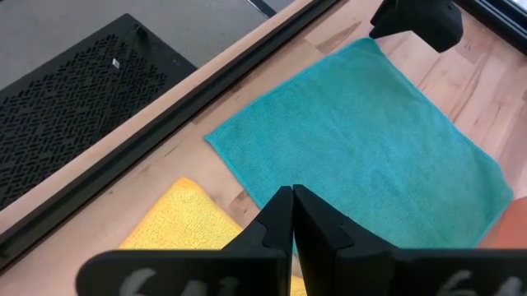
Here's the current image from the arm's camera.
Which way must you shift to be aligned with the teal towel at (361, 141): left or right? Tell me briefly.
Looks like right.
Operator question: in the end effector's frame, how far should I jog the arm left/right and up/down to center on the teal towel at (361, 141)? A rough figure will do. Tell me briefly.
Move the gripper 11 cm right and 5 cm down.
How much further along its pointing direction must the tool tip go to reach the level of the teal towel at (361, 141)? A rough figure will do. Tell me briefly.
Around 22 cm to go.
